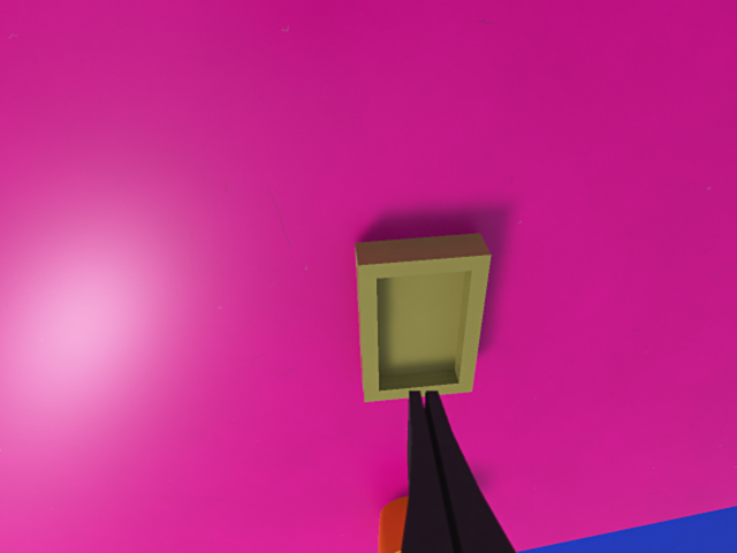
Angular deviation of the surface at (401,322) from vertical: 90°
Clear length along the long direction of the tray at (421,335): 68 millimeters
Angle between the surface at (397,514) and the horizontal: 80°
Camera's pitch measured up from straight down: 37°
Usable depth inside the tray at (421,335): 9 millimeters
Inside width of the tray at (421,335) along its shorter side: 39 millimeters
